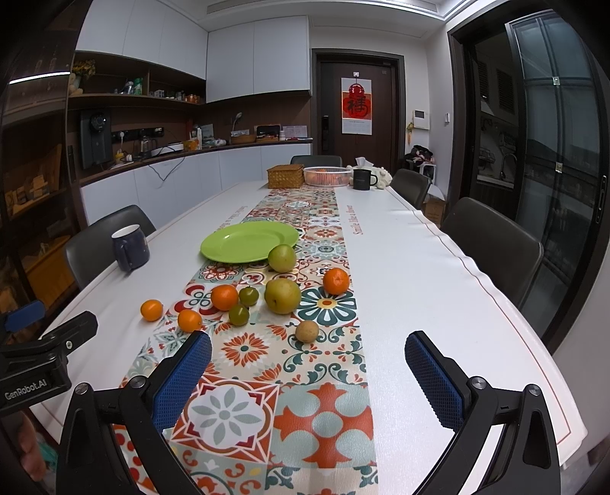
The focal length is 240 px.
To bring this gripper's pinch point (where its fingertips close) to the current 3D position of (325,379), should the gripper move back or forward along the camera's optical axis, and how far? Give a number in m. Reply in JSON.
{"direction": "forward", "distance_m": 0.098}

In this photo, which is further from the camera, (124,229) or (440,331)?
(124,229)

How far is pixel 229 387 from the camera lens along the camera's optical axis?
0.213m

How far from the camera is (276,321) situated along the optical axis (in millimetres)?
309

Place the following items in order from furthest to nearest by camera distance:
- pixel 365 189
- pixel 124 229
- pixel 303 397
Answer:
pixel 365 189, pixel 124 229, pixel 303 397

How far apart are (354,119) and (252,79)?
1.160m

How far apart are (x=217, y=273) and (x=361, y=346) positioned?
29.0 centimetres

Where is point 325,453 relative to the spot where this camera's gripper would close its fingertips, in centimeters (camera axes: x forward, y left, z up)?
(2.4, -1.4, -12.8)

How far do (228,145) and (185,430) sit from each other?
252.1 centimetres

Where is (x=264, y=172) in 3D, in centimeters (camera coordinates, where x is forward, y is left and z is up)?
(207.2, 41.4, 84.2)

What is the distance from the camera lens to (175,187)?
1.381m

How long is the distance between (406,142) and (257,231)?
2241 millimetres

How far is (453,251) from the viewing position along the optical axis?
19.06 inches

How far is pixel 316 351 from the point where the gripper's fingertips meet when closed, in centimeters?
14.9

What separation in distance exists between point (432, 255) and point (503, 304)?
202 mm

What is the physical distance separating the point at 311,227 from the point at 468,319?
43.6 centimetres

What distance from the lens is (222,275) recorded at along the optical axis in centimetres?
41.2

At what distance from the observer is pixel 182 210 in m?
1.491

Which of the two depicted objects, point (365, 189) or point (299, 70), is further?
point (299, 70)

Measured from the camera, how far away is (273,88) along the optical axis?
1680mm

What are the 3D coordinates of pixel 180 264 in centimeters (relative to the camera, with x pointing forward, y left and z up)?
(45.5, 27.7, -0.4)

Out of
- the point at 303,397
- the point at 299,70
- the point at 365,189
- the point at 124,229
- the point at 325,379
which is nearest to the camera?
the point at 303,397

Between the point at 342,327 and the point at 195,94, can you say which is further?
the point at 195,94

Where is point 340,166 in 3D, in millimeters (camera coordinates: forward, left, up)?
(1502, -219, 656)

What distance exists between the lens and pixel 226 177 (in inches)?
82.76

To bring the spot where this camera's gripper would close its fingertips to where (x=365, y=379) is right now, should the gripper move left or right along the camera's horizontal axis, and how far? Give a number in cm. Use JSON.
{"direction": "right", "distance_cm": 6.0}

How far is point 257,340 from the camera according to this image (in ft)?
0.908
